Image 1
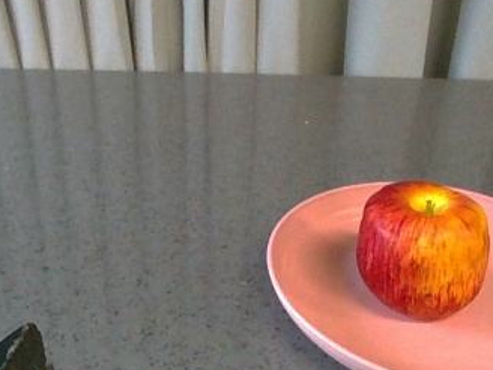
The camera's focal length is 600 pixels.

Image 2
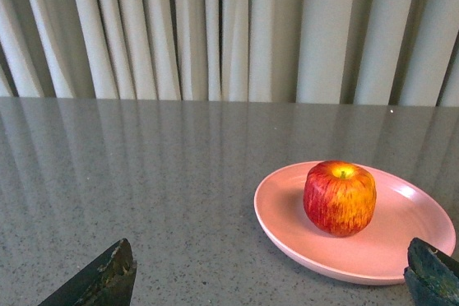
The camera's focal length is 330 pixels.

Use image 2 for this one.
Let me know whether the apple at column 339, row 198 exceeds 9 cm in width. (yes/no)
no
